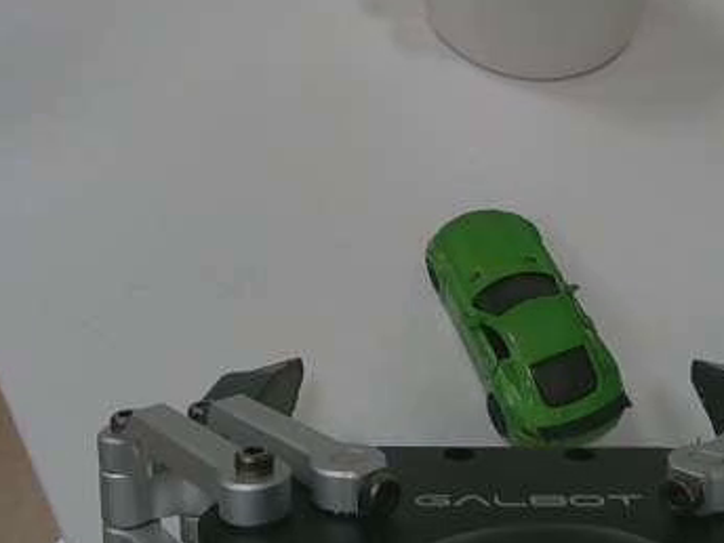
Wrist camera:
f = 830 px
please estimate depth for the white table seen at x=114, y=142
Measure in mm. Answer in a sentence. The white table seen at x=114, y=142 lies at roughly 303mm from the camera.
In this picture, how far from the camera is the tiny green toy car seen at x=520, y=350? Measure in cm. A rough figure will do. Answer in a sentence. The tiny green toy car seen at x=520, y=350 sits 23cm from the camera.
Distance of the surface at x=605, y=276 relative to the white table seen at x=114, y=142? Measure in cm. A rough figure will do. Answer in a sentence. Measured point to point, the white table seen at x=114, y=142 and the surface at x=605, y=276 are 18cm apart.
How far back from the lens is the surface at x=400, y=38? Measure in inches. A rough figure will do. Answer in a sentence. In this image, the depth of the surface at x=400, y=38 is roughly 13in.
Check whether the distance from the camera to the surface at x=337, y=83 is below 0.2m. no
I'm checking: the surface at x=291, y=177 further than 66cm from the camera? no
